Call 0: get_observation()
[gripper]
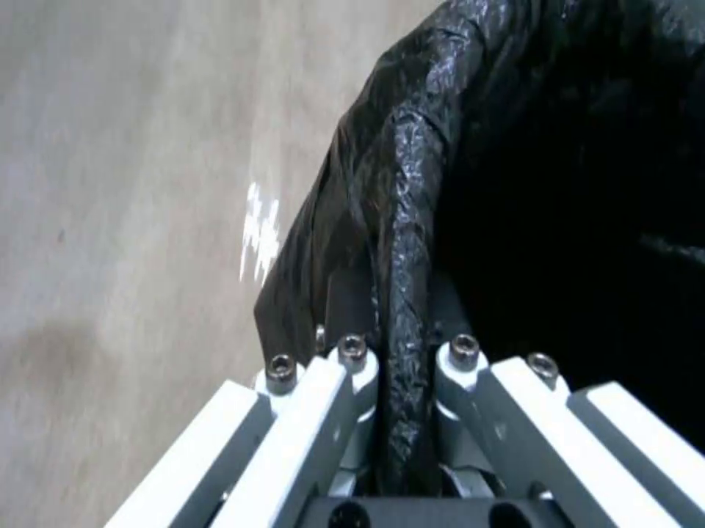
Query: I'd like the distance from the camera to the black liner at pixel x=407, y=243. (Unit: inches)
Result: 3.8 inches
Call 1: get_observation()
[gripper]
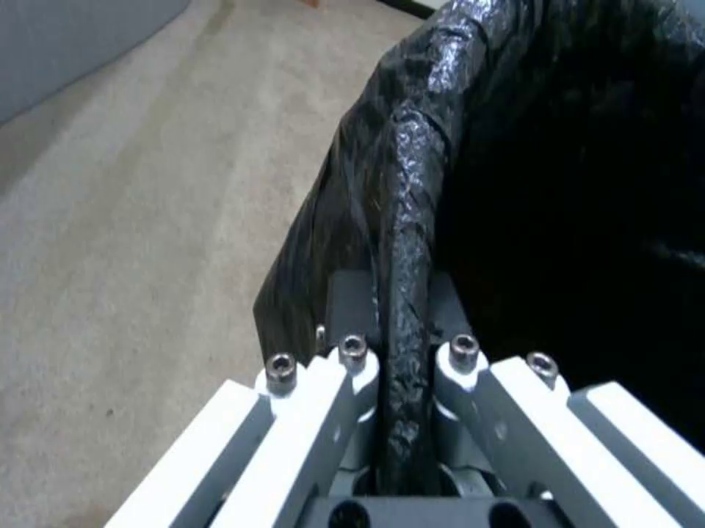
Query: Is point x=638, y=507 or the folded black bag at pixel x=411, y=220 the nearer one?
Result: point x=638, y=507
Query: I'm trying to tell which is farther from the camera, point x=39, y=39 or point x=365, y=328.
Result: point x=39, y=39
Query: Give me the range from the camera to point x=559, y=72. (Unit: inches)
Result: 6.1 inches
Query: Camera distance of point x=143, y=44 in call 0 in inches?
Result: 21.6 inches
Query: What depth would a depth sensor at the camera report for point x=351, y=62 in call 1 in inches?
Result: 48.6 inches
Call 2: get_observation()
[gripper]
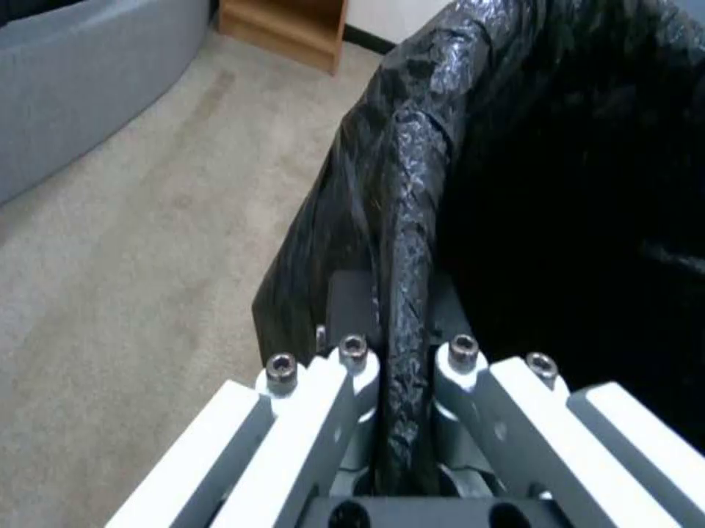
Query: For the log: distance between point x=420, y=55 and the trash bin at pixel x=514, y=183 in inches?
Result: 3.7 inches
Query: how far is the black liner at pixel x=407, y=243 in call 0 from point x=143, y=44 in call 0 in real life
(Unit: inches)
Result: 24.3 inches
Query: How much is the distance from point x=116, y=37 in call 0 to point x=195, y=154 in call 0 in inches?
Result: 8.3 inches
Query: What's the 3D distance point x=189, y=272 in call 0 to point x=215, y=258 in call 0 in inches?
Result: 1.3 inches
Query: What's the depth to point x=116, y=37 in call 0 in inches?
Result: 21.3 inches
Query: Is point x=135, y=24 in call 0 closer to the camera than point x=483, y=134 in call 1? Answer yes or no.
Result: no
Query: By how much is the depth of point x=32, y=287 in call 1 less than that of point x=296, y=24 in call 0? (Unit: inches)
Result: 6.8 inches
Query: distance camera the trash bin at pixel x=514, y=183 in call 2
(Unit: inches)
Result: 7.3 inches
